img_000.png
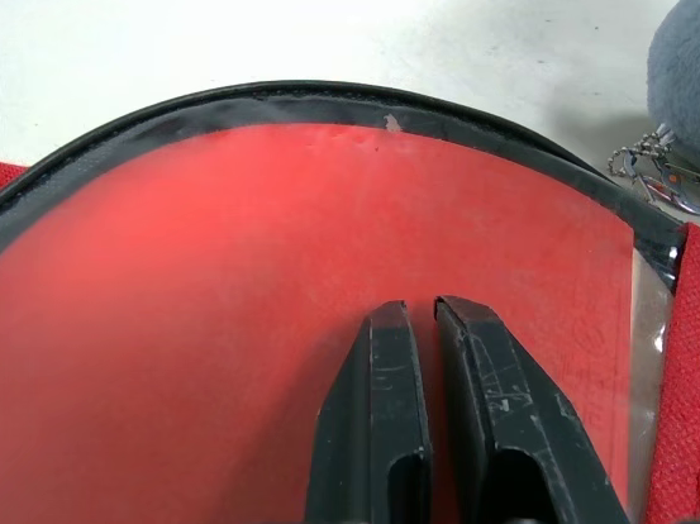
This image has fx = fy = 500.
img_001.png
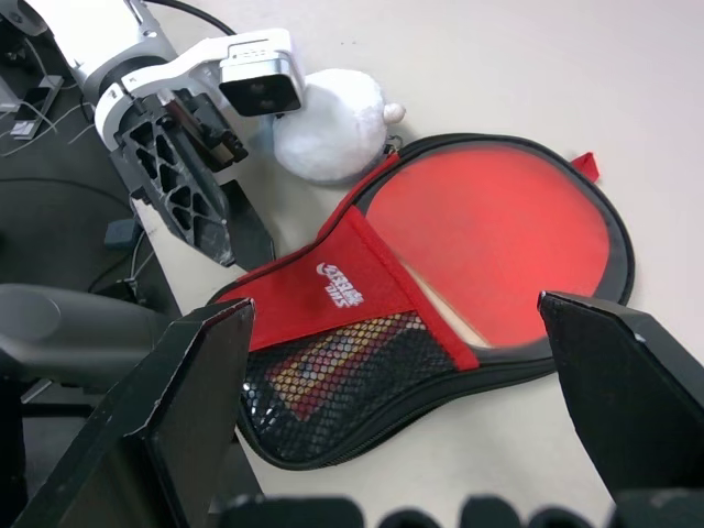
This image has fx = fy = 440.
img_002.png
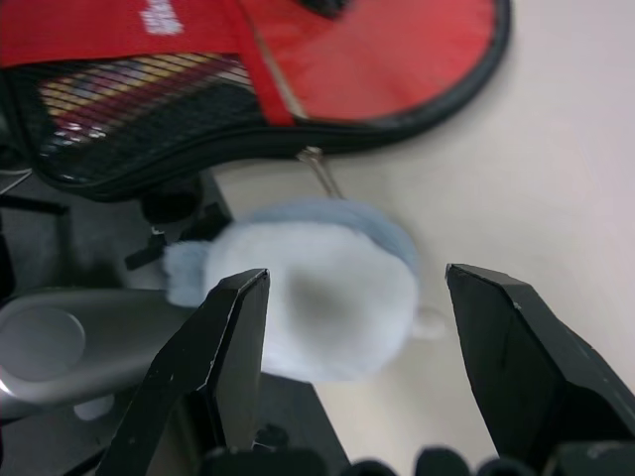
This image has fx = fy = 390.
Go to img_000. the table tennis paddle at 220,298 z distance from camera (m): 0.11
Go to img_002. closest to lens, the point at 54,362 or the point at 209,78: point at 209,78
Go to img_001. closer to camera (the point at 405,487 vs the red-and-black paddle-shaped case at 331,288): point at 405,487
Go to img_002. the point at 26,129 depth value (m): 0.19
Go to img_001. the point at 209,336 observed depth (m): 0.08
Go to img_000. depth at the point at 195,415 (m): 0.10
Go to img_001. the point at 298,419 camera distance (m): 0.22
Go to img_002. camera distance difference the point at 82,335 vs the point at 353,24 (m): 0.09
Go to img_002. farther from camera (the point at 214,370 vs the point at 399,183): point at 399,183
